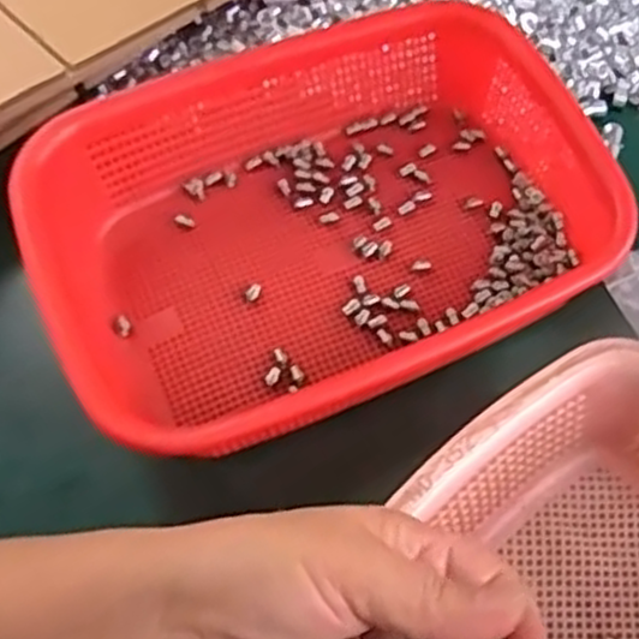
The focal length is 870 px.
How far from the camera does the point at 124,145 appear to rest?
1.674 feet

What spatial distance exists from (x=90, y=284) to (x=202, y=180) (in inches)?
3.59

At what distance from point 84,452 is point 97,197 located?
0.141m

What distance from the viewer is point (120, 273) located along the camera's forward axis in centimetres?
51.9

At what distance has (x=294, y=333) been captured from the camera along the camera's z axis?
0.485m

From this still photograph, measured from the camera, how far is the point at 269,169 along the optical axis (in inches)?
21.37

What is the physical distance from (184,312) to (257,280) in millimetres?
43

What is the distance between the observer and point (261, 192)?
0.537 m

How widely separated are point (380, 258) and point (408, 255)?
17 millimetres

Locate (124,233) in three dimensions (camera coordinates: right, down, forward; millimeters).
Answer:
(-109, -49, 531)

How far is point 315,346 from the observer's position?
1.579 feet

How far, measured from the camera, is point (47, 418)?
48.7 cm

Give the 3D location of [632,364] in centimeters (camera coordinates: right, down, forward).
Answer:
(14.3, 2.1, 38.3)

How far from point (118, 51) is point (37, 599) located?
1.180ft

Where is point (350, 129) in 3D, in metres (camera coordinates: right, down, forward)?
(0.021, -0.120, 0.553)

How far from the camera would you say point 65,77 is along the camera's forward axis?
21.35 inches

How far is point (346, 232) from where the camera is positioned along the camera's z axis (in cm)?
51.5

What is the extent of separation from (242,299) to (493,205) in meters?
0.156
